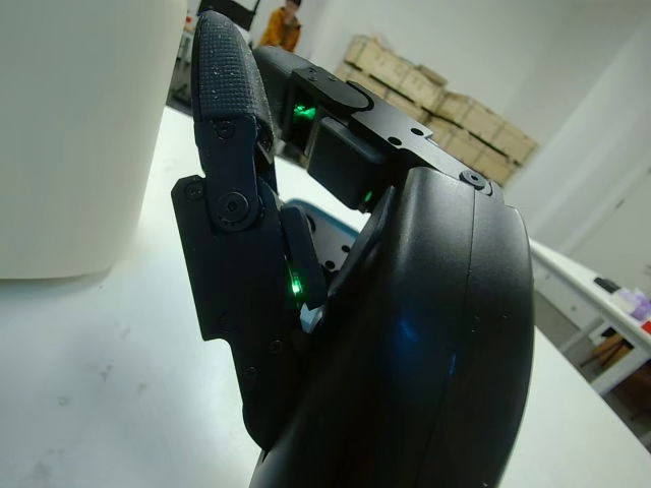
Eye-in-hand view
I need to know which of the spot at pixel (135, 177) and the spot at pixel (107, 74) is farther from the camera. The spot at pixel (135, 177)
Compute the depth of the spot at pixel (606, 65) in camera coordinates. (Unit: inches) ~96.9 in
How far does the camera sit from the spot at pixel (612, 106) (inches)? ~102.4 in
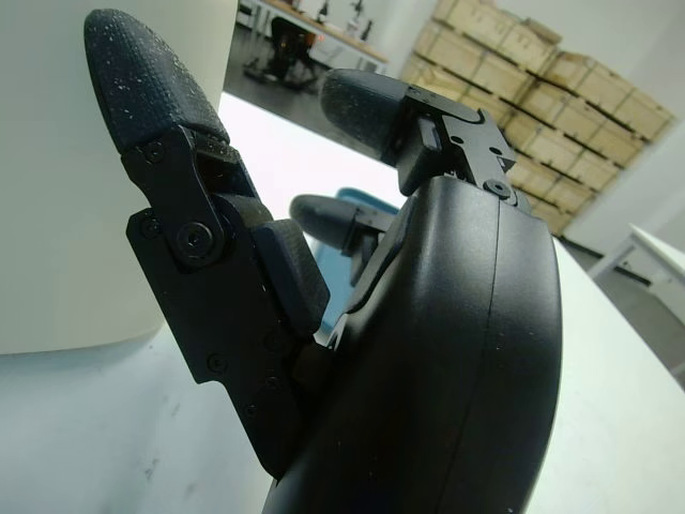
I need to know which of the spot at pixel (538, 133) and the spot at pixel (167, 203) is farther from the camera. The spot at pixel (538, 133)
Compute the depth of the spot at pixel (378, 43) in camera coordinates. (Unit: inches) ~103.6 in
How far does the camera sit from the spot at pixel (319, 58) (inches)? ~121.6 in
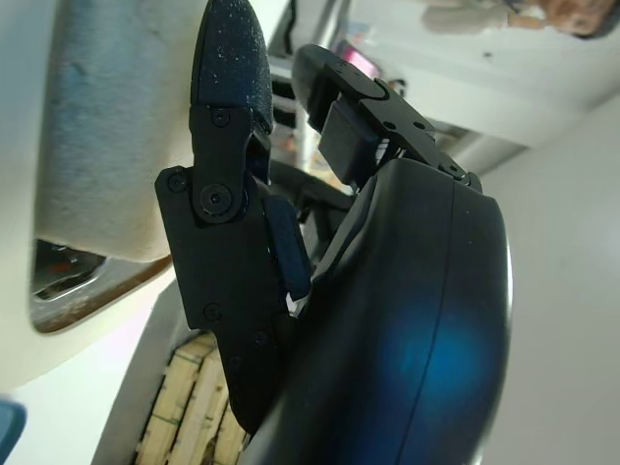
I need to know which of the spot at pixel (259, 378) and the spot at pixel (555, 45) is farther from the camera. The spot at pixel (555, 45)
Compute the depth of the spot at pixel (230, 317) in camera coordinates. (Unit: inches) ~2.9 in
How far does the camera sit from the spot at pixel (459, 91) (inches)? ~107.8 in
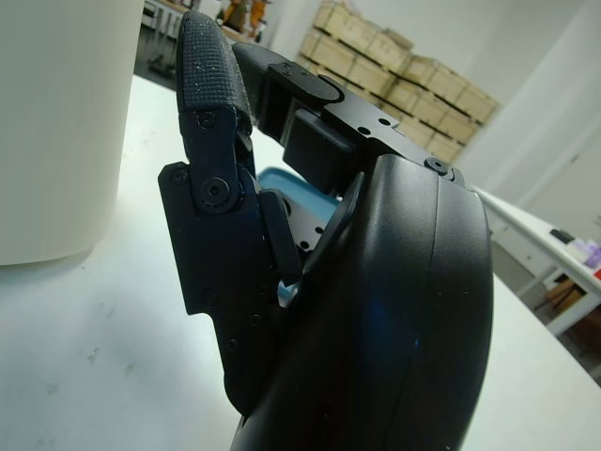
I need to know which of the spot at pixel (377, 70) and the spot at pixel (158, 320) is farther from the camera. The spot at pixel (377, 70)
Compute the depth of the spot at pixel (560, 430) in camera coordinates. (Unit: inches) ~9.5 in
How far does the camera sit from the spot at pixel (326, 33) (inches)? ~101.7 in
